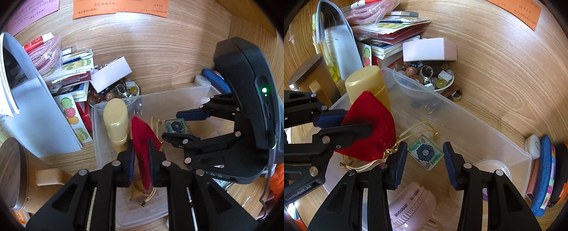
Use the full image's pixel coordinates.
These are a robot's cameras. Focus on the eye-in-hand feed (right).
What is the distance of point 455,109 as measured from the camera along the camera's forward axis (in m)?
0.122

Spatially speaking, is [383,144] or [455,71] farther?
[455,71]

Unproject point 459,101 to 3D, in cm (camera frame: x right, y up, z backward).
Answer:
(7.7, 3.7, -22.9)

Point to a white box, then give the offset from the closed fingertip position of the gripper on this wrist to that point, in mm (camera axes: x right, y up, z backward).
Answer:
(429, 49), offset (6, 132, -3)

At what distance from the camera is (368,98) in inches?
3.55

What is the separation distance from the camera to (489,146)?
0.413 feet

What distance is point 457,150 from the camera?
0.541 ft

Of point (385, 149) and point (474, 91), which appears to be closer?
point (385, 149)

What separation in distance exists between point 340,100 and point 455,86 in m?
0.214

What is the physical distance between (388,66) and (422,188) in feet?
0.623

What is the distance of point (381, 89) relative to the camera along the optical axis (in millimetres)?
111

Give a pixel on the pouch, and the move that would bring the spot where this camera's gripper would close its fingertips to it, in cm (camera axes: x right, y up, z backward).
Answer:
(370, 124), offset (-5.6, 3.0, 2.6)

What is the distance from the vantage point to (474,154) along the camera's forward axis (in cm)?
15.8

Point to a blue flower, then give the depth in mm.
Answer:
[426,152], 112 mm

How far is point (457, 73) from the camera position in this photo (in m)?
0.209

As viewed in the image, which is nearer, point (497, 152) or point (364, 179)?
point (364, 179)

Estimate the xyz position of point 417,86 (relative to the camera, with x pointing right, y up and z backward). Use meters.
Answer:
(-0.009, 0.040, -0.137)

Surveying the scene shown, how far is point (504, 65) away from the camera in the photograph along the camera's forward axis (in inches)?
5.56

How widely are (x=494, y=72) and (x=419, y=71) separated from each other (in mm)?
139

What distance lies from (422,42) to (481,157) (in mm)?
197
